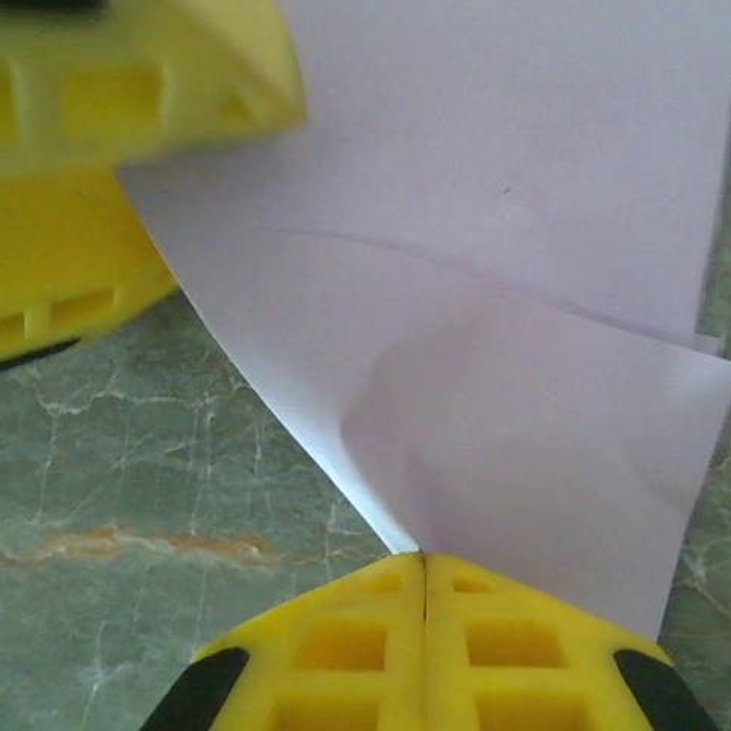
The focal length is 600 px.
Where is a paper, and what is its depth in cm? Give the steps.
Position in the image: (414, 270)
Opposite edges: (198, 310), (695, 318)
Apparent size = √((695 - 198)² + (318 - 310)²) = 497 px
Actual size ≈ 9.2 cm
Depth = focal length · actual size / apparent size = 600 · 9.2 / 497 = 11.1 cm
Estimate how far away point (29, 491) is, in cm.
12.9
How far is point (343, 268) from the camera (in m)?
0.118
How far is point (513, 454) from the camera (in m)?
0.105
